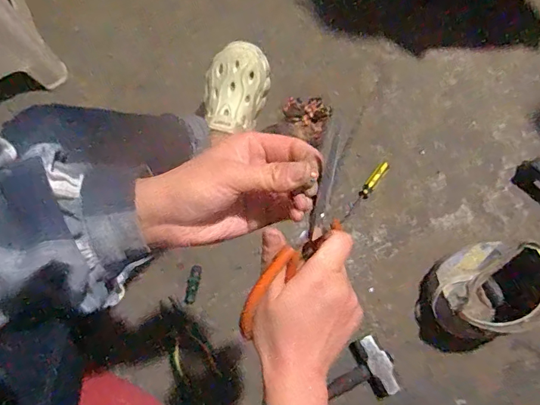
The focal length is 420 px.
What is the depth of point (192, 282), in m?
0.820
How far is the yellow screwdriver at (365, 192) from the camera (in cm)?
82.9
